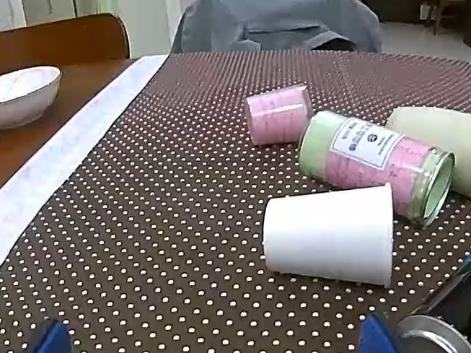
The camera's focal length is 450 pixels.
[INFO] width of the pink cup near (278, 113): 71 millimeters
[INFO] nearer of the pale yellow cup near (468, 143) and the white paper cup near (332, 232): the white paper cup
[INFO] the pink cup near (278, 113) distance from viewpoint: 459 millimeters
